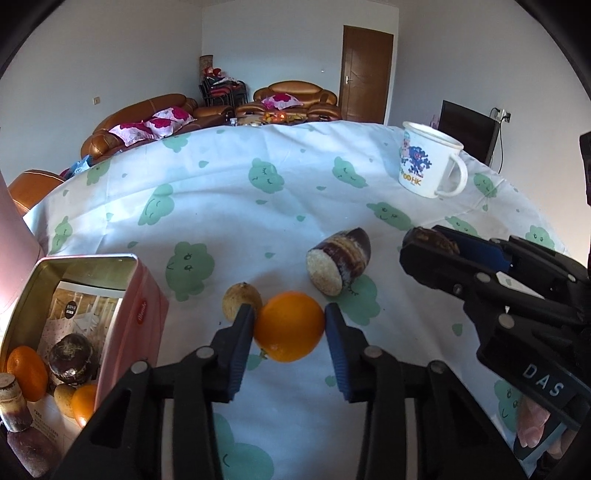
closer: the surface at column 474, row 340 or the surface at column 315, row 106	surface at column 474, row 340
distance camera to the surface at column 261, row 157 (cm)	29.5
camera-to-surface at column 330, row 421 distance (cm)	10.0
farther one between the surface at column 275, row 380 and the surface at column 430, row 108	surface at column 430, row 108
